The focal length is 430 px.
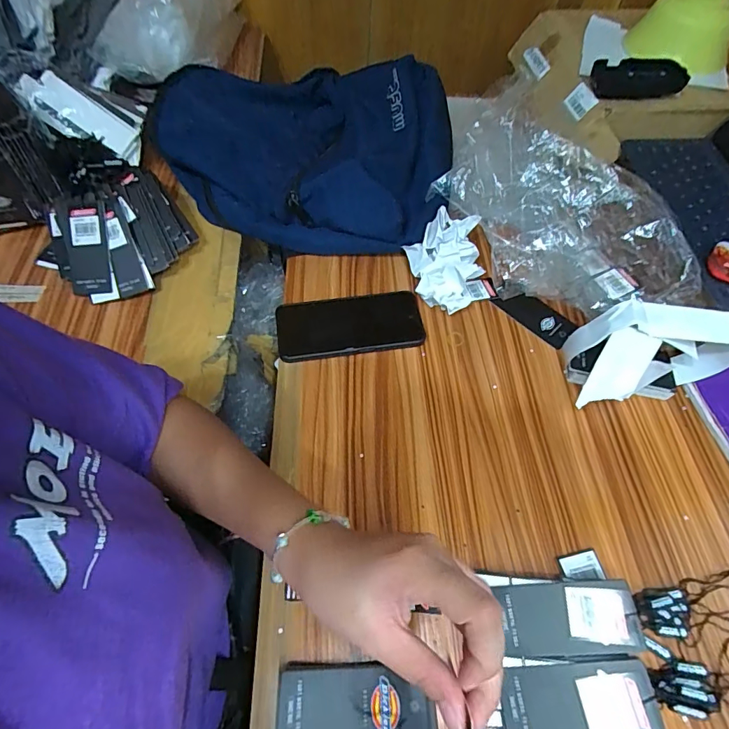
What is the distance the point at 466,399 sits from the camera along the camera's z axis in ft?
1.55

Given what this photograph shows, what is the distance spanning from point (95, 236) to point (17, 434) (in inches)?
15.49

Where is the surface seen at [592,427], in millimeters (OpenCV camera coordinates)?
(248, 68, 465)

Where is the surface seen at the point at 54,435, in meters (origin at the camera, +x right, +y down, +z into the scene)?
(-0.159, 0.036, 0.220)

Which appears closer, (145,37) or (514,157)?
(514,157)

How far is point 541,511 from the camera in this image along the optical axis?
418 millimetres

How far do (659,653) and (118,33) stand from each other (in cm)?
103.6

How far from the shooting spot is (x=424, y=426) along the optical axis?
18.00 inches

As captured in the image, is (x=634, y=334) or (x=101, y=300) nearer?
(x=634, y=334)

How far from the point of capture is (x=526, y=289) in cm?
47.2

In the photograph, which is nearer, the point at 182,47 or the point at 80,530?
the point at 80,530

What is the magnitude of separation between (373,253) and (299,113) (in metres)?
0.30

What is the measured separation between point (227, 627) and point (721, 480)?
518mm

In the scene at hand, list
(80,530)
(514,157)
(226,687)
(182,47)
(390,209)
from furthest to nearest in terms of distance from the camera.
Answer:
(182,47) > (390,209) > (514,157) > (226,687) > (80,530)

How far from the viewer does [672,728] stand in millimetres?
330

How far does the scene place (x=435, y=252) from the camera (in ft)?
1.79

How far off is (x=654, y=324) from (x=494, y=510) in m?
0.24

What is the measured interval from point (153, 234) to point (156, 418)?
30.4 cm

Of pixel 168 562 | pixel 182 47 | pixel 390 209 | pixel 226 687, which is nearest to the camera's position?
pixel 168 562

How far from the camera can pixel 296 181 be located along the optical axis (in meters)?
0.52

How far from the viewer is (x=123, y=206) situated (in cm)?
52.0

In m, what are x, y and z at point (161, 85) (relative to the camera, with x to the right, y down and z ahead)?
(-0.322, -0.444, 0.681)

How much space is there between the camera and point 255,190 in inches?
21.77
